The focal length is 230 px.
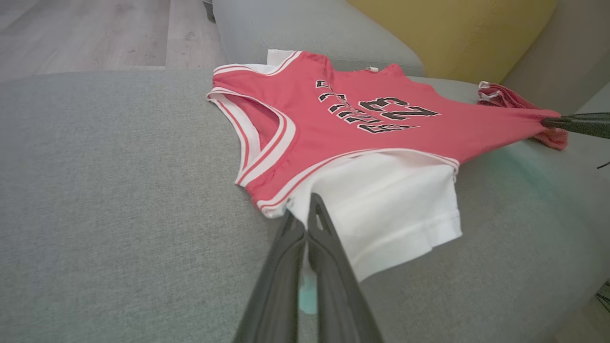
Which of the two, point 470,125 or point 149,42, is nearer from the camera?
point 470,125

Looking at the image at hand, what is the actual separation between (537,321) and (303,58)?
438 mm

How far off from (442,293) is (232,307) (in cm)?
17.6

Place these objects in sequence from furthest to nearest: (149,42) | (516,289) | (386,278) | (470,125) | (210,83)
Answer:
(149,42), (210,83), (470,125), (516,289), (386,278)

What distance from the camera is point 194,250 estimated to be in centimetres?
17.4

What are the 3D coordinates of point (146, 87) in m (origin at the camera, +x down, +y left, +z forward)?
(-0.125, 0.209, 0.301)

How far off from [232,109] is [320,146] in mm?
125

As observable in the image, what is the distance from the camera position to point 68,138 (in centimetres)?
21.9

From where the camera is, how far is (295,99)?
12.25 inches

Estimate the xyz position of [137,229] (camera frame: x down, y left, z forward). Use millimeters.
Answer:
(37, 127, 175)

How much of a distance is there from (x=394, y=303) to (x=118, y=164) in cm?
26.8

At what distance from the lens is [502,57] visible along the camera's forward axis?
0.731 metres

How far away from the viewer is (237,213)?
20.0 cm

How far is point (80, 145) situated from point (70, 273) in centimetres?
13.2

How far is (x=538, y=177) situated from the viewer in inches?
13.69

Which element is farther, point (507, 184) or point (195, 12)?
point (195, 12)

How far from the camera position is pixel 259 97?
0.990 feet

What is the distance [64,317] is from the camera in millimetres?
133

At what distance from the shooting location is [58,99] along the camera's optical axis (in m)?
0.259

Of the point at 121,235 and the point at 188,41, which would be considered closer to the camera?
the point at 121,235

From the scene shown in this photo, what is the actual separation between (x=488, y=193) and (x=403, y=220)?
0.244 m

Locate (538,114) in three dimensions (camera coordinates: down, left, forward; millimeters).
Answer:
(-94, -327, 310)

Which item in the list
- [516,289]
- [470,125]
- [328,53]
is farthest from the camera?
[328,53]
